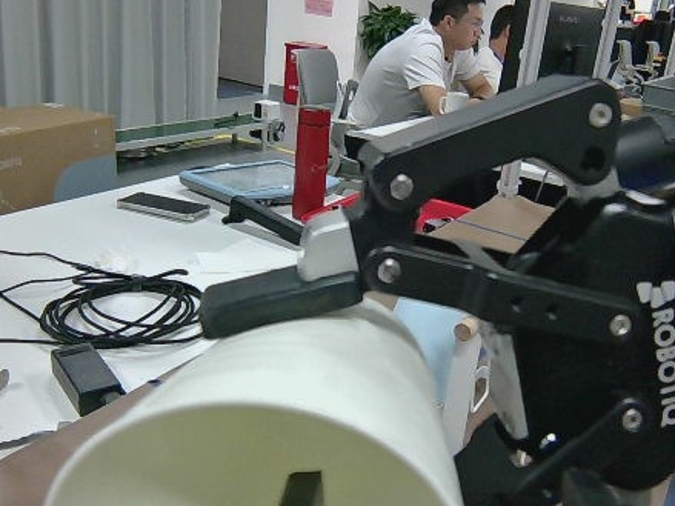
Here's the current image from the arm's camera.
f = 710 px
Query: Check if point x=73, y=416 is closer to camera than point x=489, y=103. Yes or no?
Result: No.
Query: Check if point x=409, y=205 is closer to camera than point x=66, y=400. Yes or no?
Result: Yes.
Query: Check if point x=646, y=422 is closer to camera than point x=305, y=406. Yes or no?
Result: No.
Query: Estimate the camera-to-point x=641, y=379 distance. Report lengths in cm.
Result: 17.7cm.
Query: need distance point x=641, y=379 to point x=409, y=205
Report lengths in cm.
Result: 7.7cm.
